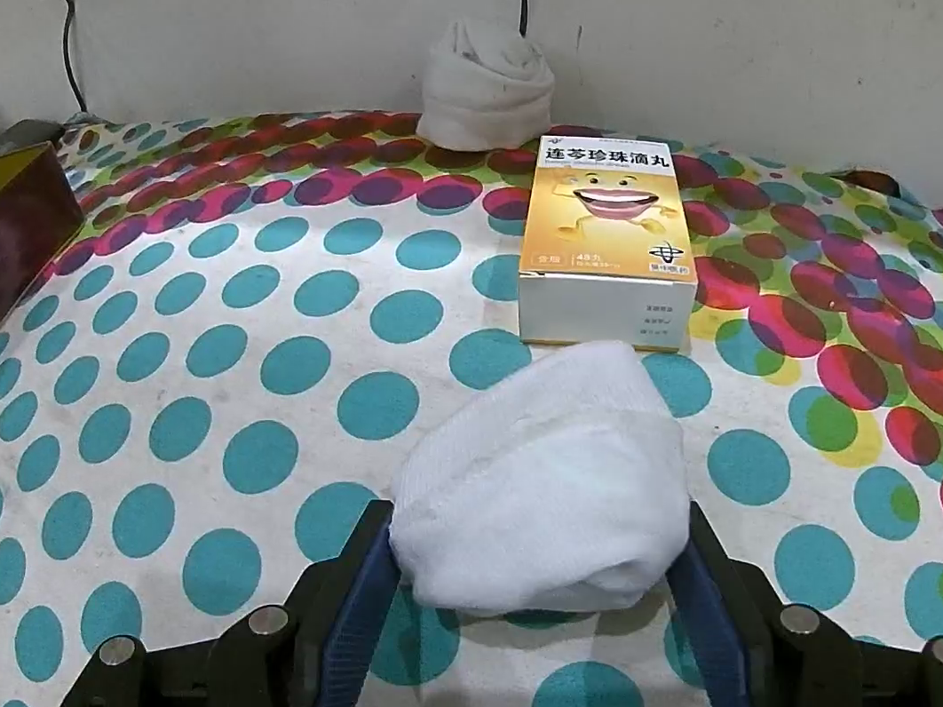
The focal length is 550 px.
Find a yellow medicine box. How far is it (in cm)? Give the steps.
Location: (606, 241)
Opposite edges: (522, 238), (690, 248)
Size in pixels = sqrt((690 - 522)**2 + (248 - 238)**2) = 168 px
Actual size ~ 5.0 cm
Distance = focal length * actual size / size in pixels = 550 * 5.0 / 168 = 16.4 cm
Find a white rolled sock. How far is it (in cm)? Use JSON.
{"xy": [544, 480], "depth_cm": 9.2}
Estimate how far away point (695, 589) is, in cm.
8.7
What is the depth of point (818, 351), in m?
0.170
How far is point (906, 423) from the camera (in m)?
0.150
